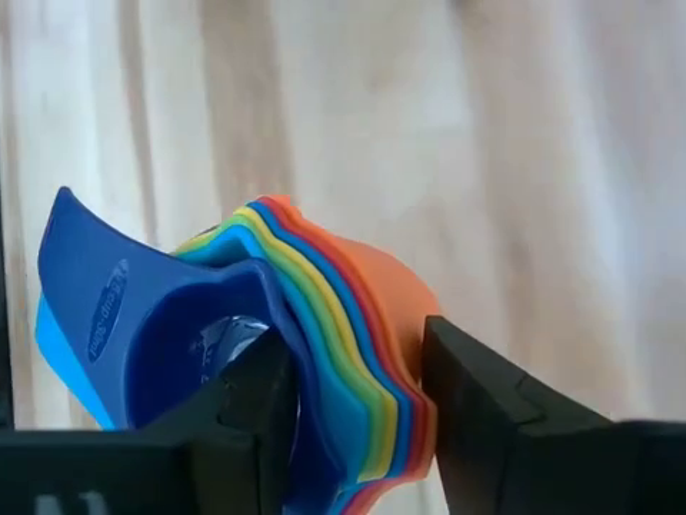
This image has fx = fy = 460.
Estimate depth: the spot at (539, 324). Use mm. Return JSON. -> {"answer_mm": 194}
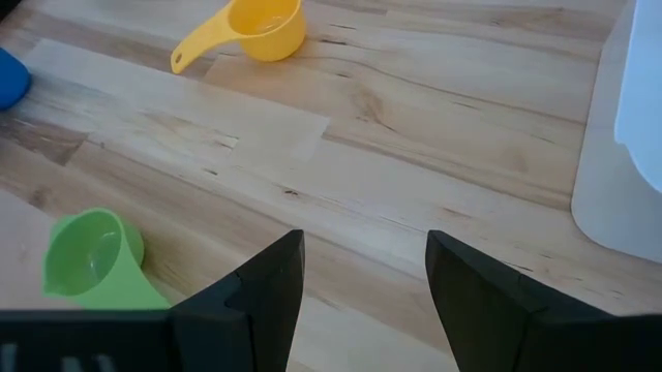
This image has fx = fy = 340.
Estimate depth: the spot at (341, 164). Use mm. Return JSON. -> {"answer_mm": 267}
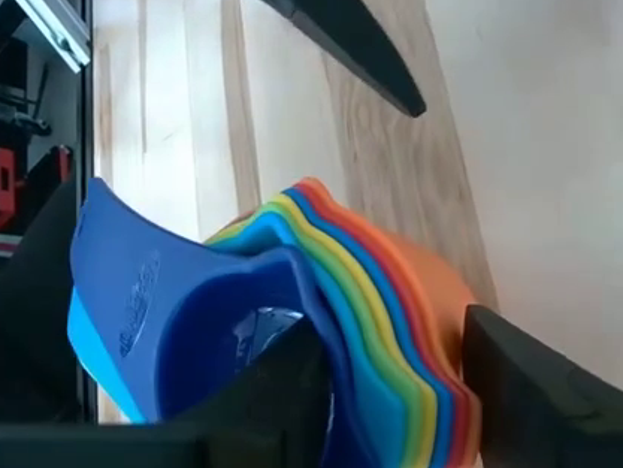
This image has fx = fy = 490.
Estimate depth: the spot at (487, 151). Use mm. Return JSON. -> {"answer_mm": 146}
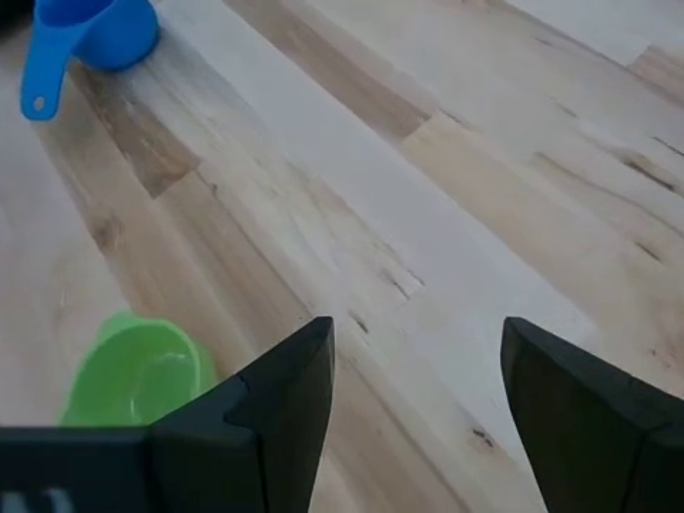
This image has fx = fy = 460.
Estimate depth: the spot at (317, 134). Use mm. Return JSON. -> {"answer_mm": 297}
